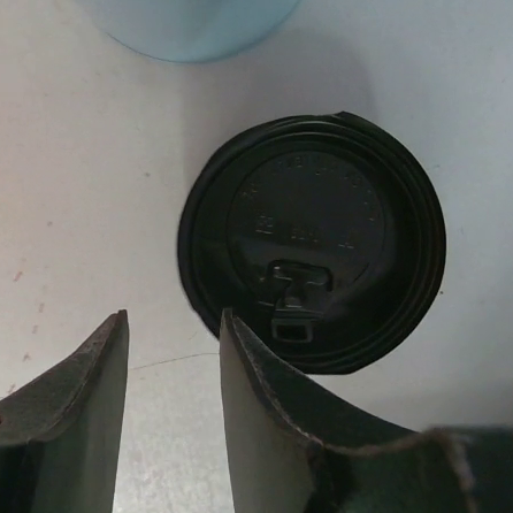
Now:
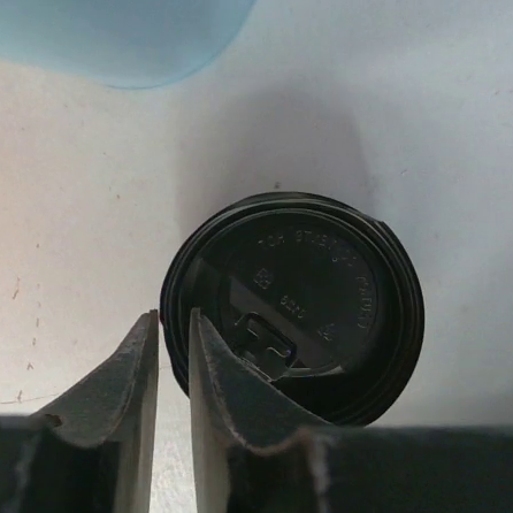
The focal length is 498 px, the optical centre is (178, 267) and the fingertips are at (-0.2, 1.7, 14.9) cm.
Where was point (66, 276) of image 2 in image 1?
[79, 258]
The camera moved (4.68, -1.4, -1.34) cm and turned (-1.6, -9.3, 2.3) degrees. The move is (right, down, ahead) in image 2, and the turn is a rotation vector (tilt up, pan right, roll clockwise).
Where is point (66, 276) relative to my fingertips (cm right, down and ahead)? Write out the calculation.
Same point in image 1: (79, 258)
Lens distortion: small
Corrected for the turn = (79, 258) rotated by (1.6, 9.3, -2.3) degrees = (160, 247)
Shift in x = 160 − 66 = 94 px
Pixels from centre = 160 − 178 = -18 px
Depth = (focal length × move right − pixels from centre × move ahead) / shift = (498 × 4.68 − (-18) × (-1.34)) / 94 = (2330.64 − 24.12) / 94 = 2306.52 / 94 = 24.5 cm
Right of the camera = (x − centre x) × depth / focal length = (66 − 178) × 24.5 / 498 = -5.5 cm
Down from the camera = (y − centre y) × depth / focal length = (276 − 267) × 24.5 / 498 = 0.4 cm
From the fingertips = (right, down, depth) − fingertips = (-5.5, 0.4, 24.5) − (-0.2, 1.7, 14.9) = (-5.3, -1.3, 9.6) cm
Would closing now pinch that exact spot? no
